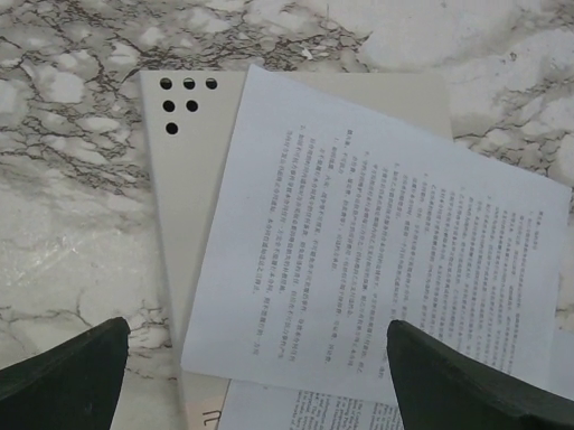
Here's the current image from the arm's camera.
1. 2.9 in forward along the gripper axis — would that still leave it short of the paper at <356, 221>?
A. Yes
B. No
A
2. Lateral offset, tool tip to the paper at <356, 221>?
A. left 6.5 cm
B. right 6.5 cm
B
